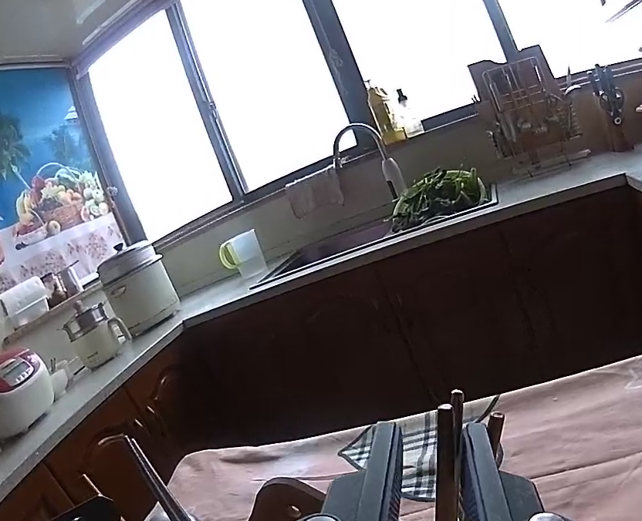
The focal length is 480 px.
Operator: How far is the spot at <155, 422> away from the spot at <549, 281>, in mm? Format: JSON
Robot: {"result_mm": 1199}
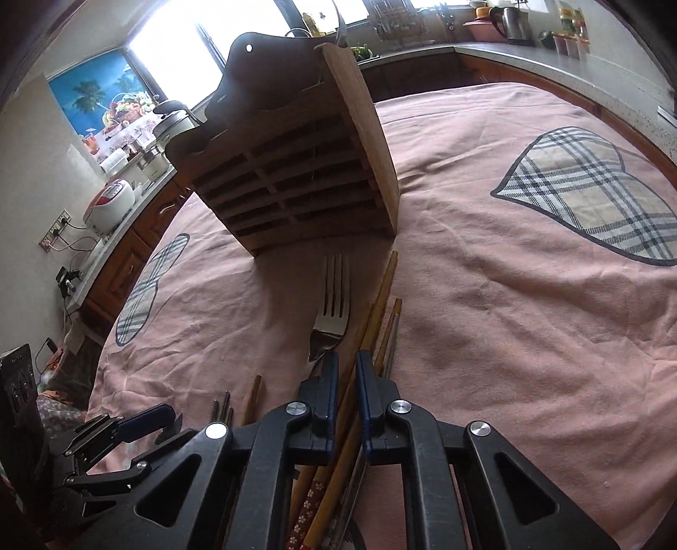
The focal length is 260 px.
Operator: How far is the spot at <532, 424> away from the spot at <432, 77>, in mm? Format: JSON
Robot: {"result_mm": 1298}
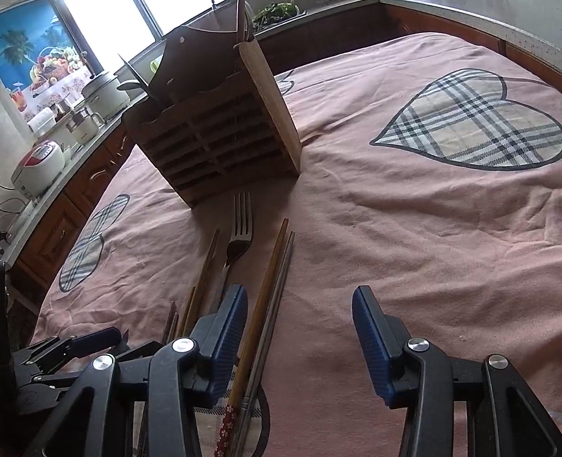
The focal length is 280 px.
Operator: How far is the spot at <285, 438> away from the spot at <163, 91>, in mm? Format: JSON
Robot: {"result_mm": 331}
